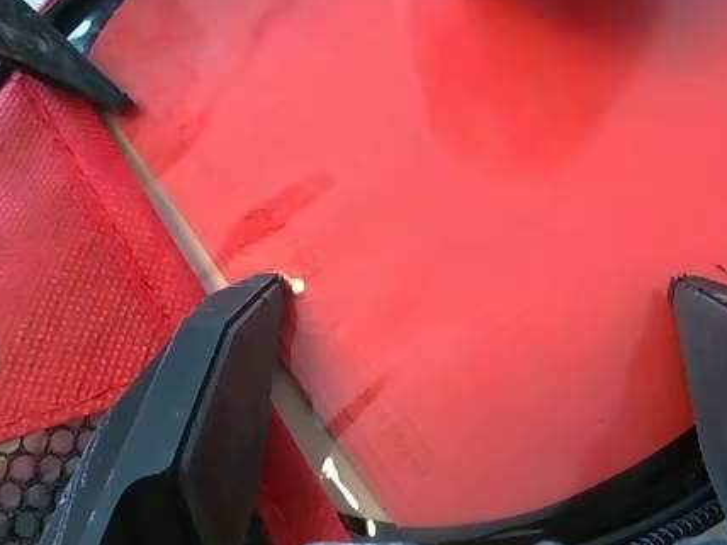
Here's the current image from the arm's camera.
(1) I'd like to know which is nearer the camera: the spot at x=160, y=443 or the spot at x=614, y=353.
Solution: The spot at x=160, y=443.
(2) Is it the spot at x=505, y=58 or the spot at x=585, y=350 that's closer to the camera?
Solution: The spot at x=585, y=350.
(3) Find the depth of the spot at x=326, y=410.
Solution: Approximately 116 mm.
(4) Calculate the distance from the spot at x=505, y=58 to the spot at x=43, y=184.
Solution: Approximately 91 mm.
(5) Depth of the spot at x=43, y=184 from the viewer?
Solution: Approximately 128 mm.
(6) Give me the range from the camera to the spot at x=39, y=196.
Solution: Approximately 127 mm.
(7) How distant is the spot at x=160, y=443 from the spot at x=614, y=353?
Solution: Approximately 73 mm.
